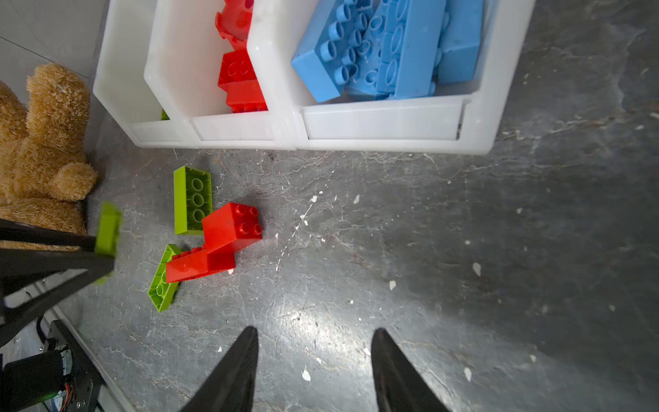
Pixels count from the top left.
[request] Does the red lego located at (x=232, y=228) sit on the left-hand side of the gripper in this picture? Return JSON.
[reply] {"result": true}
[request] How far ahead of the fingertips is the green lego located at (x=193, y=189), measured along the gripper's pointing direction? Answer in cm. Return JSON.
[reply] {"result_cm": 15.7}
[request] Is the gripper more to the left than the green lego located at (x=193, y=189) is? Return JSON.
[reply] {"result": false}
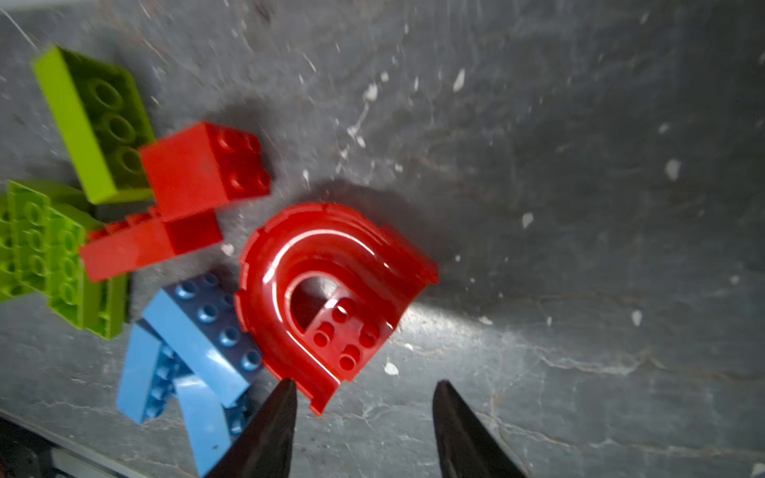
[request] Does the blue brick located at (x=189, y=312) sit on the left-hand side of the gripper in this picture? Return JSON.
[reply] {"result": true}
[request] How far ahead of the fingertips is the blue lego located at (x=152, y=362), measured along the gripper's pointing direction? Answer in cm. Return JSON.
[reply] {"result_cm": 3.9}
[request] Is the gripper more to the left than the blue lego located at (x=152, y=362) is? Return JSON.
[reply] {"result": false}
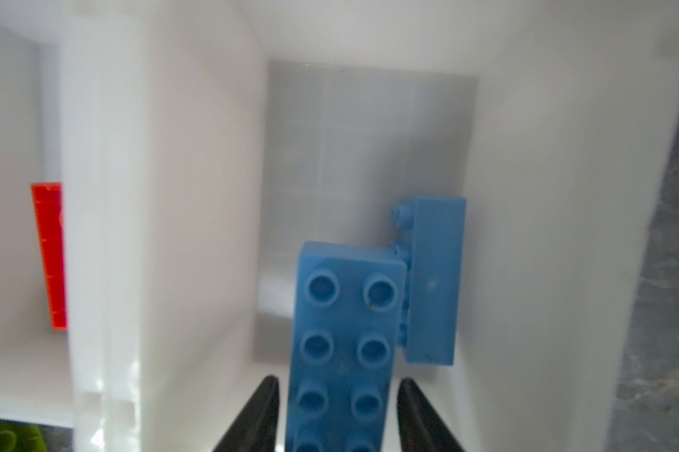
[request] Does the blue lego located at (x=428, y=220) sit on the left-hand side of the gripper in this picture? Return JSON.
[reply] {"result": false}
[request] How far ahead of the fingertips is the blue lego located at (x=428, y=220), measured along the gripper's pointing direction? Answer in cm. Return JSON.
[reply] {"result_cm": 2.9}
